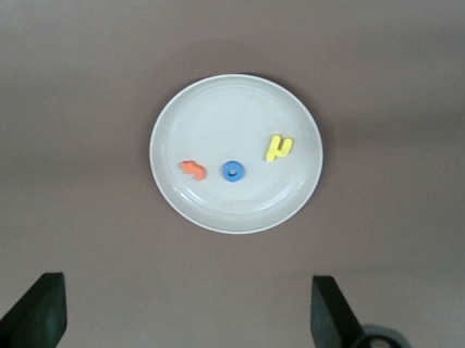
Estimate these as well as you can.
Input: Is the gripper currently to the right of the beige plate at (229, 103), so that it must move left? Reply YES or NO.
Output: NO
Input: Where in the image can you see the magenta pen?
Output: not found
